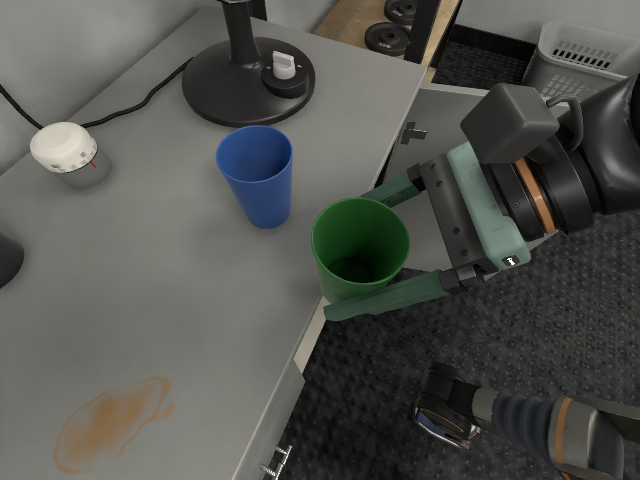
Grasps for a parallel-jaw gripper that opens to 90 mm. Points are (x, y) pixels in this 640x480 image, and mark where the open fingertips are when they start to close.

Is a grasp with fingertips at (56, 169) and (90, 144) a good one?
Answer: No

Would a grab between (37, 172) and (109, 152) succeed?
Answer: Yes

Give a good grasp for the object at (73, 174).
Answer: [[40, 176], [104, 138]]

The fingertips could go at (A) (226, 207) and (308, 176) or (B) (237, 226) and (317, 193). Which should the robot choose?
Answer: A

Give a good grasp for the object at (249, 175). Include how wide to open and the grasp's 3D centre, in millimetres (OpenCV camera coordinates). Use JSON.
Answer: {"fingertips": [[216, 182], [300, 164]], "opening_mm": 90, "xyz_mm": [-64, -70, 320]}

